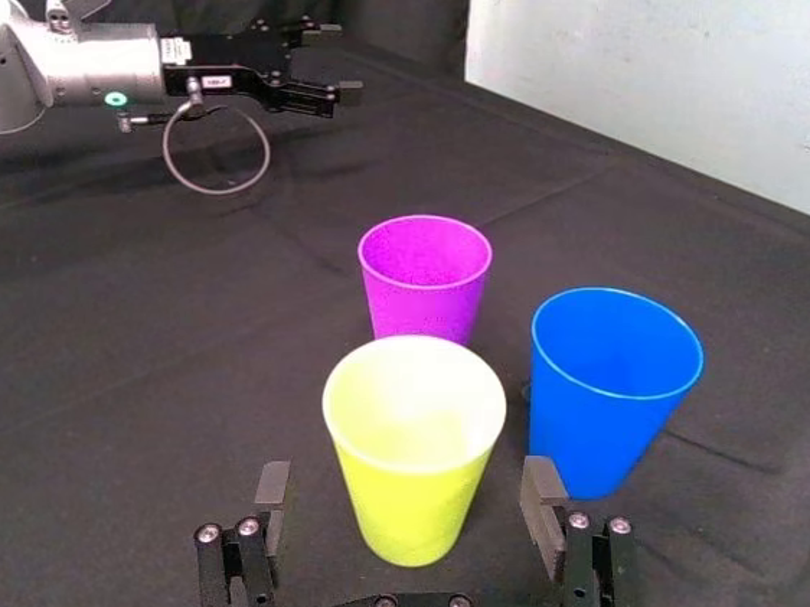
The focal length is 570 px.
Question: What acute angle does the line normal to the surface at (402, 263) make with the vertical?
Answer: about 80°

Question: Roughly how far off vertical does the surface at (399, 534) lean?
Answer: about 8°

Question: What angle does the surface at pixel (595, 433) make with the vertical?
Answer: about 9°

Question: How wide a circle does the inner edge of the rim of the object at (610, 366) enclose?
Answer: about 2.4 inches

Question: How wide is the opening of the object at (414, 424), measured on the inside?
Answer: about 2.3 inches

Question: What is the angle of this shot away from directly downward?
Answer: about 51°

